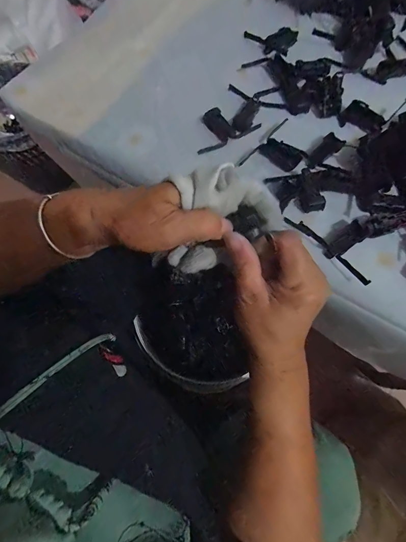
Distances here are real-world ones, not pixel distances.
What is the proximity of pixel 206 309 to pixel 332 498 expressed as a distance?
0.329 m

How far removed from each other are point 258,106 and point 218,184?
21.8cm

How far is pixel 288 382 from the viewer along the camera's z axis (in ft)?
0.757

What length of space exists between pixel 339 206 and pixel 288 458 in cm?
24.8

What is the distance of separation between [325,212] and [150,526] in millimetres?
309

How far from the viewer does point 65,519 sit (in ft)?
0.518

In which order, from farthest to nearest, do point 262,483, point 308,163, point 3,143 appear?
point 3,143, point 308,163, point 262,483

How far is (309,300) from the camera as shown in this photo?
20.6 centimetres

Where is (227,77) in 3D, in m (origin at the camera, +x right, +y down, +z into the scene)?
(0.032, -0.250, 0.368)

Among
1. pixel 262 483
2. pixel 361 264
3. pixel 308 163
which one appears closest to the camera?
pixel 262 483

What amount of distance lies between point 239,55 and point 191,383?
0.497 meters

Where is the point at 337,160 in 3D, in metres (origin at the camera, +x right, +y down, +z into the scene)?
(0.154, -0.126, 0.328)

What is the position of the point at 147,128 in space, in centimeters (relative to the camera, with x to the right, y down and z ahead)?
(-6.6, -17.0, 33.9)

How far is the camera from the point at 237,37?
15.50 inches

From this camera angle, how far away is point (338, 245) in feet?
0.930

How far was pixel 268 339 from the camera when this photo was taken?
0.712 feet

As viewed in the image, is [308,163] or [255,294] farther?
[308,163]

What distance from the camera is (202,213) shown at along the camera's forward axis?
204 millimetres

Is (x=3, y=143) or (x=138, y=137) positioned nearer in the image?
(x=138, y=137)

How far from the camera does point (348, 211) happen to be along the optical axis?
0.309 m

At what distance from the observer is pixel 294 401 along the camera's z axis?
0.781 feet

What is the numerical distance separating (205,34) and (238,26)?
0.172 ft

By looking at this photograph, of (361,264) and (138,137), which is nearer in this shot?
(361,264)
